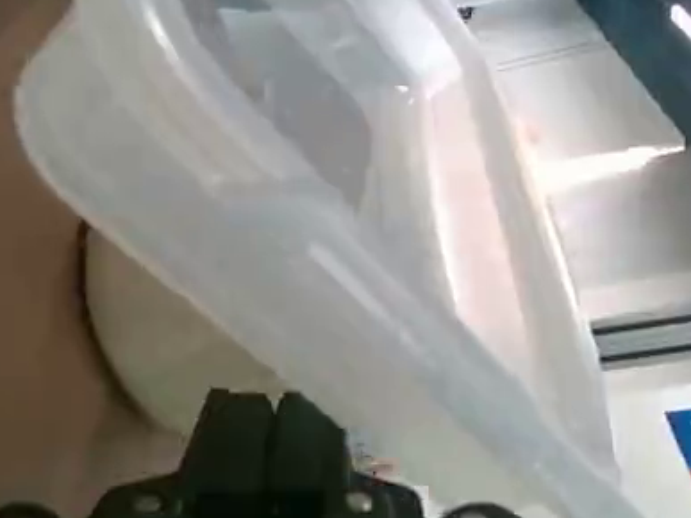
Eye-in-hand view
Question: Tell me the distance from the camera to point column 149, row 129.
1. 539mm
2. 153mm
3. 82mm
4. 288mm
Answer: 3. 82mm

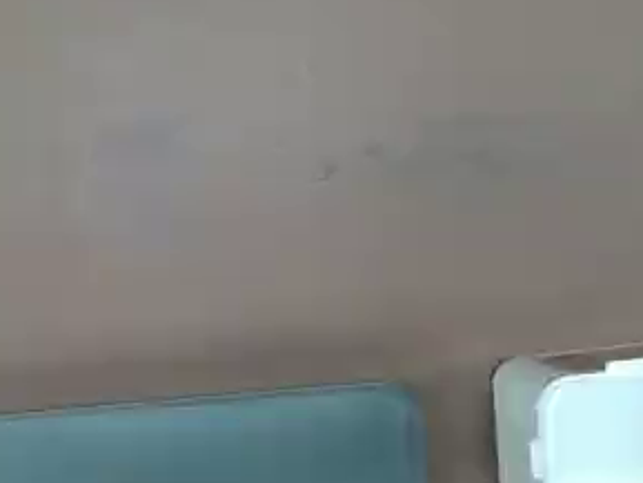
Question: Tell me the distance from the camera to point column 239, row 223.
1. 597mm
2. 319mm
Answer: 1. 597mm

